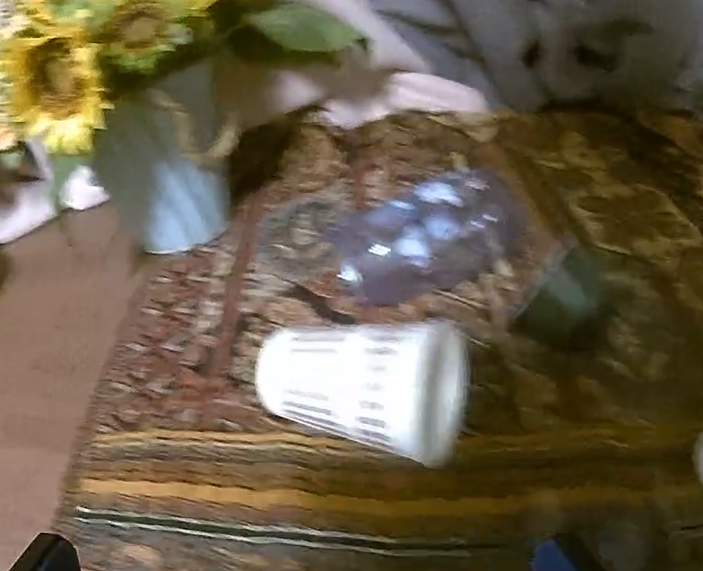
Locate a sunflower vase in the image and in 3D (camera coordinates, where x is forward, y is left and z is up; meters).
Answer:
[168, 176], at (0.434, 0.149, 0.094)

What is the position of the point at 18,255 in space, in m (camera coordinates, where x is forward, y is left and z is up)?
(0.571, 0.392, 0.050)

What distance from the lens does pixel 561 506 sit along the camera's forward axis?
0.800ft

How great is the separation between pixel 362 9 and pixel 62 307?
16.03 inches

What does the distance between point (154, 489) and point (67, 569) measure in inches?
8.50

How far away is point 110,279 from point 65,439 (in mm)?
189

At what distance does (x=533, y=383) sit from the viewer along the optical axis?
30.8cm

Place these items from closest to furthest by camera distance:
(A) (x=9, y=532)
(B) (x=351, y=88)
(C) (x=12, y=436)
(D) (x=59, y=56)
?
1. (A) (x=9, y=532)
2. (D) (x=59, y=56)
3. (C) (x=12, y=436)
4. (B) (x=351, y=88)

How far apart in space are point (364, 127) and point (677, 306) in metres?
0.379

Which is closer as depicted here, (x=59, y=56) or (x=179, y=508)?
(x=179, y=508)

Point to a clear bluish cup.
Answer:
(429, 238)

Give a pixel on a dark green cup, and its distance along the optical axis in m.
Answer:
(568, 301), 0.295 m

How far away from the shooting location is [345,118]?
1.927ft

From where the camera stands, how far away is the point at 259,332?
1.246 ft

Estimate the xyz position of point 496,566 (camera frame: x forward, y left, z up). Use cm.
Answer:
(22.5, -7.0, -12.7)

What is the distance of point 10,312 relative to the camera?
473 mm

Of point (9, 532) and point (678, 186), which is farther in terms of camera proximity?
point (678, 186)

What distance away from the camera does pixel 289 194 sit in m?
0.536

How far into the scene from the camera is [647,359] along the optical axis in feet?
1.015

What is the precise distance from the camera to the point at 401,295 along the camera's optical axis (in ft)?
1.210

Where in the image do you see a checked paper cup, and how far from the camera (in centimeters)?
(367,391), 25.1 centimeters
